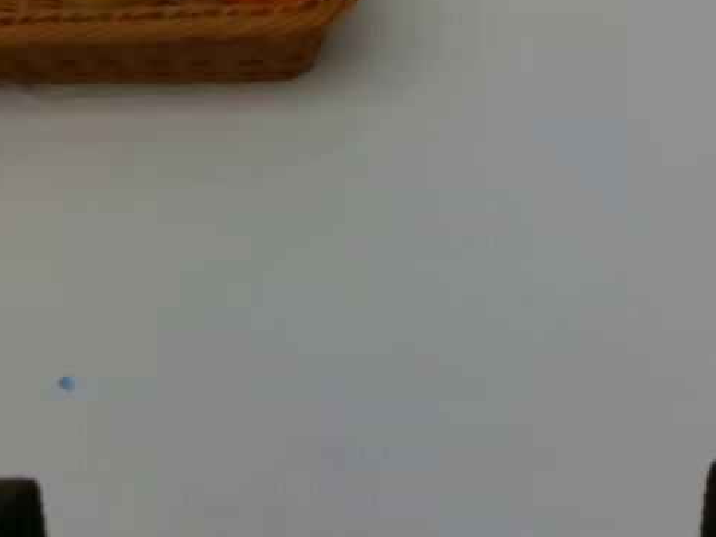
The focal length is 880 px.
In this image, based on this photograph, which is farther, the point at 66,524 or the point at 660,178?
the point at 660,178

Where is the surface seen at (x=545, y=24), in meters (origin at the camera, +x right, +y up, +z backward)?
(0.108, 0.141, -0.520)

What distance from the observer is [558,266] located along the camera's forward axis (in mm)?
429

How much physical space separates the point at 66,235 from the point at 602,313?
0.264m

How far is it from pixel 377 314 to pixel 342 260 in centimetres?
3.5

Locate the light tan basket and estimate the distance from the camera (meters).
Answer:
(94, 55), 0.456 meters

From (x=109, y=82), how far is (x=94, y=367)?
7.00 inches

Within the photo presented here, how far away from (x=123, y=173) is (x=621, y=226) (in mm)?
255

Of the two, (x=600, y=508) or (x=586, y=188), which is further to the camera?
(x=586, y=188)

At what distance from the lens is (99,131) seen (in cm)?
48.1

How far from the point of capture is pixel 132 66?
47.2cm

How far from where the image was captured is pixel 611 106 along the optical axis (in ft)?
1.587

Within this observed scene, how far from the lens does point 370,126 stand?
480 millimetres

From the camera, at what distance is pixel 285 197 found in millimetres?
455

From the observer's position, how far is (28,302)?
1.386 ft

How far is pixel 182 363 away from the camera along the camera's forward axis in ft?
1.324

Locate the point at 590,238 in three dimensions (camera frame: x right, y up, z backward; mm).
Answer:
(114, 15, -437)

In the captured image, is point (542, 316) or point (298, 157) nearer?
point (542, 316)
